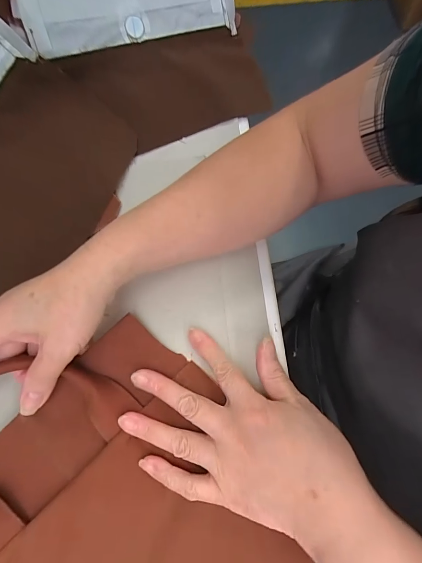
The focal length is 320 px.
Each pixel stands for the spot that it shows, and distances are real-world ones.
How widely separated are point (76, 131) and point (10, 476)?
30.1 centimetres

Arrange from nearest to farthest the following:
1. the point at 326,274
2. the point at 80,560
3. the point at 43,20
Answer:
the point at 80,560
the point at 43,20
the point at 326,274

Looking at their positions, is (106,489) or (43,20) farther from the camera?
(43,20)

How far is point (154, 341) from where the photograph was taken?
10.49 inches

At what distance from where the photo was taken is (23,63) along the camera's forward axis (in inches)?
10.41

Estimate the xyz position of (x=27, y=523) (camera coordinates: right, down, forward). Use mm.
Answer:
(-130, 171, 216)

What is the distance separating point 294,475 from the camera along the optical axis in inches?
7.89

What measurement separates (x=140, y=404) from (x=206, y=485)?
2.98 inches

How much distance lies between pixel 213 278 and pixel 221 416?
114mm

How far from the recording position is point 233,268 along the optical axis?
0.281 metres

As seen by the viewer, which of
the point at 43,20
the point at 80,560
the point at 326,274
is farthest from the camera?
the point at 326,274

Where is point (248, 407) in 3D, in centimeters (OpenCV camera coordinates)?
(2.6, 9.0, 22.6)

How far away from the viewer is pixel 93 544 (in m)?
0.213

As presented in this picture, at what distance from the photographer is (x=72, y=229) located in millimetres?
329

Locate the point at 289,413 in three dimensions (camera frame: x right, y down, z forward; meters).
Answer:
(0.054, 0.092, 0.222)

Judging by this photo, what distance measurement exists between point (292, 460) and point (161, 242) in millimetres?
173

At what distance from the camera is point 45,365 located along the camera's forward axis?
218 millimetres

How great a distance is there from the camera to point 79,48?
1.064ft

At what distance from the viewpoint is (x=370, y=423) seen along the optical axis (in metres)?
0.248

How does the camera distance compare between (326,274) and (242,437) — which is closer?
(242,437)

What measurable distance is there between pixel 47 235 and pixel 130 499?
0.249m

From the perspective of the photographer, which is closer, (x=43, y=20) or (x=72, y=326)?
(x=72, y=326)

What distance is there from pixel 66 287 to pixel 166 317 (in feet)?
0.308
